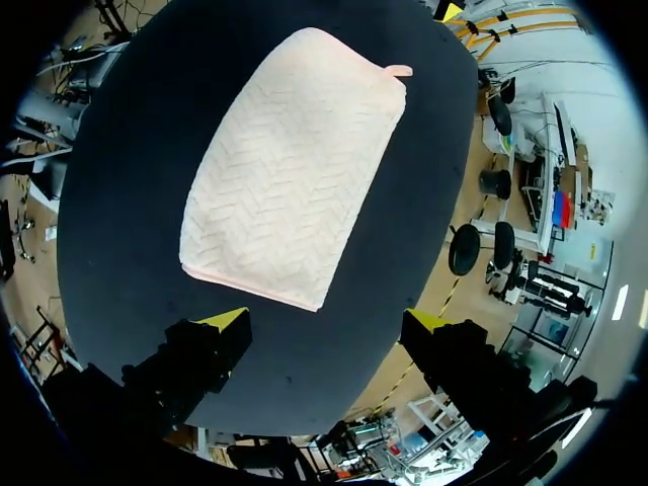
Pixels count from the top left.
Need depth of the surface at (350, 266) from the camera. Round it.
31 cm
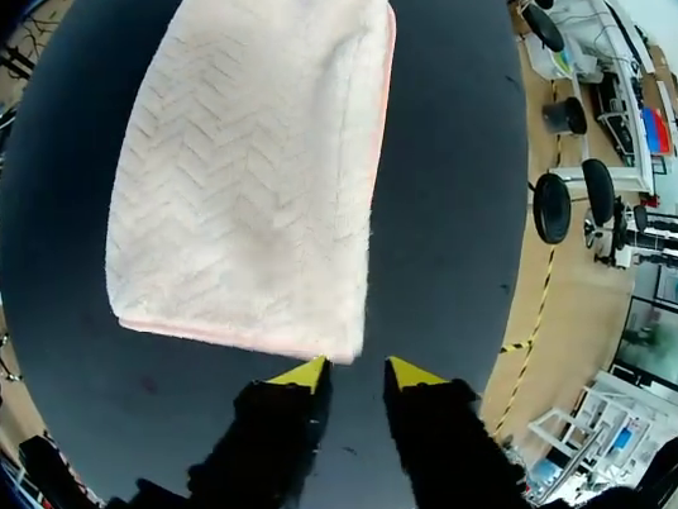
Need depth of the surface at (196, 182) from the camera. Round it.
16 cm
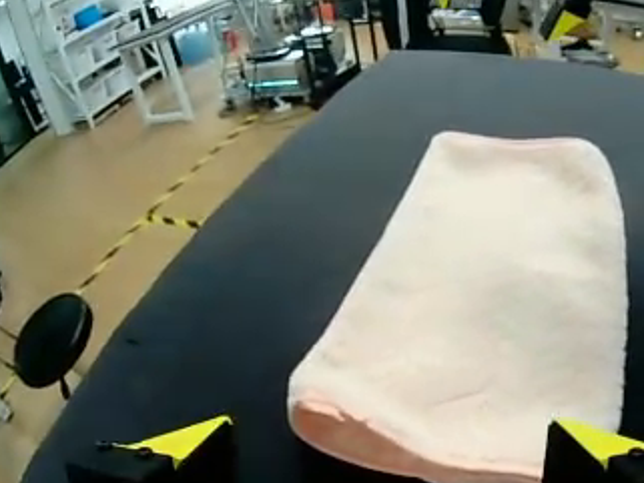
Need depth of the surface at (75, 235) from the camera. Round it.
201 cm
